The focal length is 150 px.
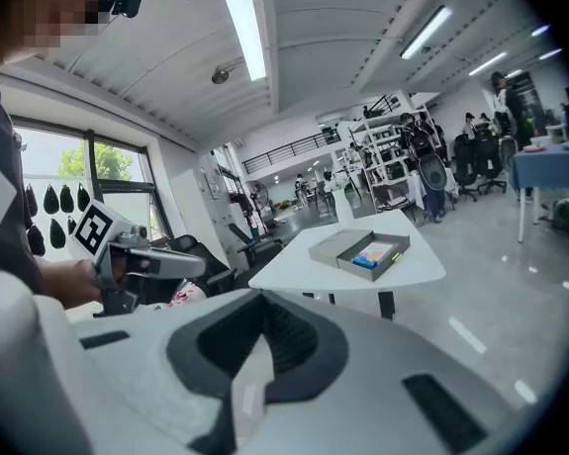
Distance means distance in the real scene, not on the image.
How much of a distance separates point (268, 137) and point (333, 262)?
379.7cm

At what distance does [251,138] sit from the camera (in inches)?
133.06

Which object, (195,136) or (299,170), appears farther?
(299,170)

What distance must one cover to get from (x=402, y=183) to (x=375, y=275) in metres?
2.874

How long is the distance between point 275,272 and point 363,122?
2807 mm

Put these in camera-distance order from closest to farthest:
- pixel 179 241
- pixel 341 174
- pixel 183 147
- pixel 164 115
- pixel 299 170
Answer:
pixel 341 174 → pixel 179 241 → pixel 164 115 → pixel 183 147 → pixel 299 170

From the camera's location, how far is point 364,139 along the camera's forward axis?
2.376 metres

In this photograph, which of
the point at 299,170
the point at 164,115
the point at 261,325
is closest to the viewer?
the point at 261,325

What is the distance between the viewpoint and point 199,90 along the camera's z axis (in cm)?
130.6

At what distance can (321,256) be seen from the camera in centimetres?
58.1

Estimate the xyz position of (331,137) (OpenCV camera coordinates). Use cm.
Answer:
(128.2, -235.7, 352.5)

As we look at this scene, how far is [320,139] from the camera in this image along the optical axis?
3.513 metres

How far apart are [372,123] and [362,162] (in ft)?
2.527

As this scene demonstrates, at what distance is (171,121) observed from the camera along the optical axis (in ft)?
5.096

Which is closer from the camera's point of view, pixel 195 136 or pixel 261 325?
pixel 261 325

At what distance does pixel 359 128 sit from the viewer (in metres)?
2.284

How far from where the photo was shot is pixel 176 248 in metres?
1.159

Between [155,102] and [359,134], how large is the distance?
331.6cm

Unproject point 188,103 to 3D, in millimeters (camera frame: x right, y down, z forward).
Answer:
(-1304, -1730, 1421)

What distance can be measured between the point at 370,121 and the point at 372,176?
107.5 cm

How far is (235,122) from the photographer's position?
2.335 meters

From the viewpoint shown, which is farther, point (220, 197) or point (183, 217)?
point (220, 197)

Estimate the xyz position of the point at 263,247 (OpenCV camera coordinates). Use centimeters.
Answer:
(-22.4, 22.2, 159.9)
